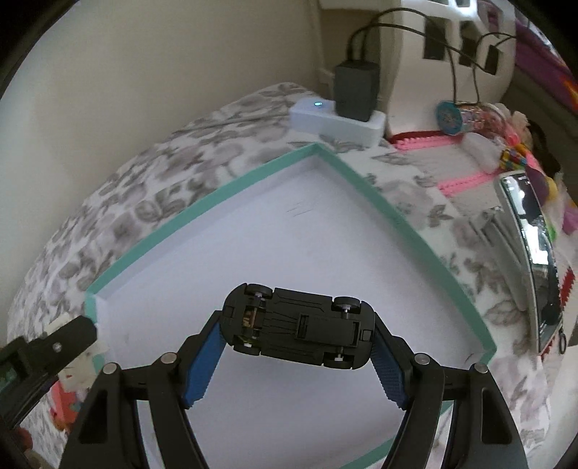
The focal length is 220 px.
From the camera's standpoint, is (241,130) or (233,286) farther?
(241,130)

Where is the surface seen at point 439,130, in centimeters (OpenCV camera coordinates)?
(21.8, -18.5, 24.0)

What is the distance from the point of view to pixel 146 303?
17.1 cm

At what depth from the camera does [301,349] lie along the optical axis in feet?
0.306

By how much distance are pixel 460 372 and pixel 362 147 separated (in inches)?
9.18

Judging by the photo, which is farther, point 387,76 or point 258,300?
point 387,76

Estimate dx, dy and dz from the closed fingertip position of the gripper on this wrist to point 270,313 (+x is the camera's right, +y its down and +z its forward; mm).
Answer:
(-12, -9, -29)

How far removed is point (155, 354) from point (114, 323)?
0.071 metres

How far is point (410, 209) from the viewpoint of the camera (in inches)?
7.00

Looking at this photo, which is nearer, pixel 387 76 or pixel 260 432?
pixel 260 432

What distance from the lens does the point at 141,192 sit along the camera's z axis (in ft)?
0.823

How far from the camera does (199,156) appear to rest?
10.15 inches

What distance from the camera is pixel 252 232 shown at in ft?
0.612

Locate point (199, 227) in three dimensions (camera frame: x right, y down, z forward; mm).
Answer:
(-87, -25, 192)

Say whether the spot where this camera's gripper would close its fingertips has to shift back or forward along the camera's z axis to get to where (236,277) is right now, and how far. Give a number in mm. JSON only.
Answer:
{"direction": "forward", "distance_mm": 41}

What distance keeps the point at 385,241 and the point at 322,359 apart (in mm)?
112

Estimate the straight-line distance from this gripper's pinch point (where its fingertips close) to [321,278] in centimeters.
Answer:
4.1

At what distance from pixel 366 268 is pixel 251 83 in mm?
421

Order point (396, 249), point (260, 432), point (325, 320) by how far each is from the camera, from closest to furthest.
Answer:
1. point (325, 320)
2. point (260, 432)
3. point (396, 249)

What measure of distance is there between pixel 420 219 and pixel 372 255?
6.1 centimetres

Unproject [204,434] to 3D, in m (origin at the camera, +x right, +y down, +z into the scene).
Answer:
(-0.067, 0.136, 0.117)

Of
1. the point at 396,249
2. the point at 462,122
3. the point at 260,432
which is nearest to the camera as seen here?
the point at 260,432

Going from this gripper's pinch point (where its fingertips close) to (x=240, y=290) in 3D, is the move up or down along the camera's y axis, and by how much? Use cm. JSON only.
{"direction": "up", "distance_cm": 1.9}

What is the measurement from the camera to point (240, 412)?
12.4cm

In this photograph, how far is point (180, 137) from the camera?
0.298m

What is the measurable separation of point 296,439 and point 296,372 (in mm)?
51

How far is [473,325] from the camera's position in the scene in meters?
0.109
